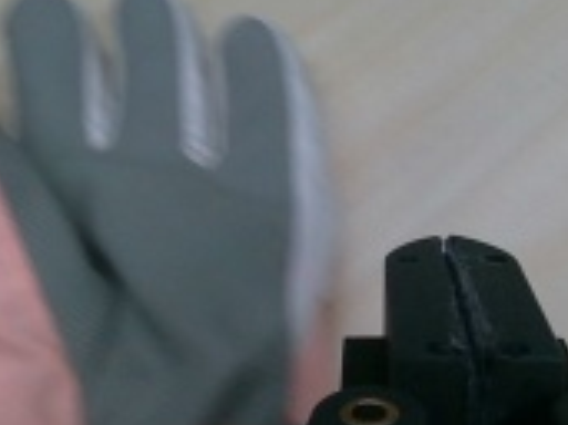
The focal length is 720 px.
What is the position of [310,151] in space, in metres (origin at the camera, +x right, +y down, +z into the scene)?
(0.008, -0.016, 0.189)

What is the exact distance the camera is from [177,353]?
0.154 metres

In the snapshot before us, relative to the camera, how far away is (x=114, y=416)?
0.147m

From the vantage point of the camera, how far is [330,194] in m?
0.207

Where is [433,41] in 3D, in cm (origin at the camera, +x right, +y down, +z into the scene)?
(4.9, -5.5, 23.1)

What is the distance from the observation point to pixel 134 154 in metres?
0.190

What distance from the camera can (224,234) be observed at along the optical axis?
0.173 meters

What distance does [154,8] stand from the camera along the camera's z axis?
8.53 inches

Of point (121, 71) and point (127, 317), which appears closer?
point (127, 317)

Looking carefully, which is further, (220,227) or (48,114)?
(48,114)

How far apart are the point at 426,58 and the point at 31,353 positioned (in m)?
0.145

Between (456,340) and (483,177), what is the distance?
13.0cm

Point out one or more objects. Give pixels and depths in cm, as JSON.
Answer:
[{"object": "palm-up glove", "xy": [101, 267], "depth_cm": 17.2}]

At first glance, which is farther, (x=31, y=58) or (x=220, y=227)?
(x=31, y=58)

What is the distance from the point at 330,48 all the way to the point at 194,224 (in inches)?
3.53

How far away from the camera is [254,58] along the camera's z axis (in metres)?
0.203

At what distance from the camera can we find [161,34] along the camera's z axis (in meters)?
0.211

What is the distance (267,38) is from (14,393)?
0.366 feet
